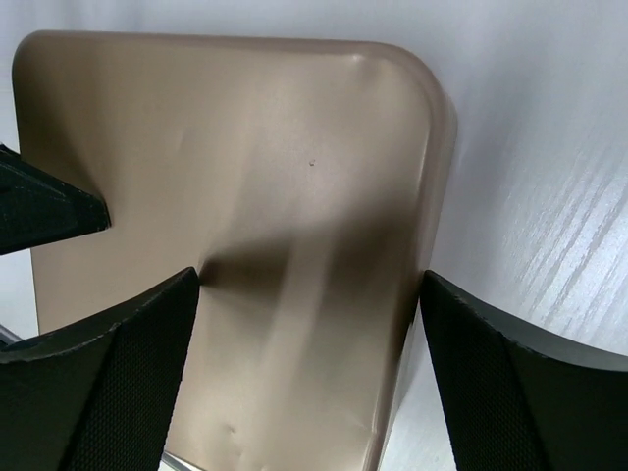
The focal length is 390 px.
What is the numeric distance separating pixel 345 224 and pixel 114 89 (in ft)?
0.328

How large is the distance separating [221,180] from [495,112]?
0.358ft

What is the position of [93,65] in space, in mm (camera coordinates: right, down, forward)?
(-83, -63, 142)

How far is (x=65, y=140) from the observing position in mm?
156

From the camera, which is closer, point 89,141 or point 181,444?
point 89,141

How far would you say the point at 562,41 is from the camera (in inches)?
5.43

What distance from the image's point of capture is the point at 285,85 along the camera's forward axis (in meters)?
0.118

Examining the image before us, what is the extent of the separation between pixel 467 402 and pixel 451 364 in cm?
1.3

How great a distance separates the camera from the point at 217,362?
0.154 m

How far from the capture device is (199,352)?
0.156m

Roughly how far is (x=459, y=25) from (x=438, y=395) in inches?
6.51

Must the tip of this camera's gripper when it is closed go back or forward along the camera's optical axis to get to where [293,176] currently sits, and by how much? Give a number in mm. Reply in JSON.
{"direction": "back", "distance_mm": 26}

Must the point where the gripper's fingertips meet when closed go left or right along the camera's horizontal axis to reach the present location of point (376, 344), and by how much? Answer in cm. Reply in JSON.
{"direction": "right", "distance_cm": 2.3}

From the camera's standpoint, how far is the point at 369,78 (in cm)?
10.9

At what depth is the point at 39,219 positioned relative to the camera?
0.145m

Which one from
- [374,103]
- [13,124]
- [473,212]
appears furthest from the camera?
[13,124]

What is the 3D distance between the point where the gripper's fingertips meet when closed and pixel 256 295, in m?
0.021

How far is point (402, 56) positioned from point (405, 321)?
8.0 centimetres

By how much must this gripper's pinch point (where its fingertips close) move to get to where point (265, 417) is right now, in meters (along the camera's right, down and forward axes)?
(-0.017, 0.054, 0.002)

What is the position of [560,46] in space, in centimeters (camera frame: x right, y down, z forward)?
(8.9, -6.9, 13.8)

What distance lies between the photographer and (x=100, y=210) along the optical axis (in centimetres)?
15.6

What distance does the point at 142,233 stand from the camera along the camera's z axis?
0.500 ft

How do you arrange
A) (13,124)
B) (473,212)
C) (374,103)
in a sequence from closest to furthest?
(374,103), (473,212), (13,124)

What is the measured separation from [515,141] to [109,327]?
153 mm

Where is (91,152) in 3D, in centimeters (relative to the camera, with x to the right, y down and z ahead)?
(-8.9, -3.3, 15.2)

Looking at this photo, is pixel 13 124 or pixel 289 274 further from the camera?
pixel 13 124
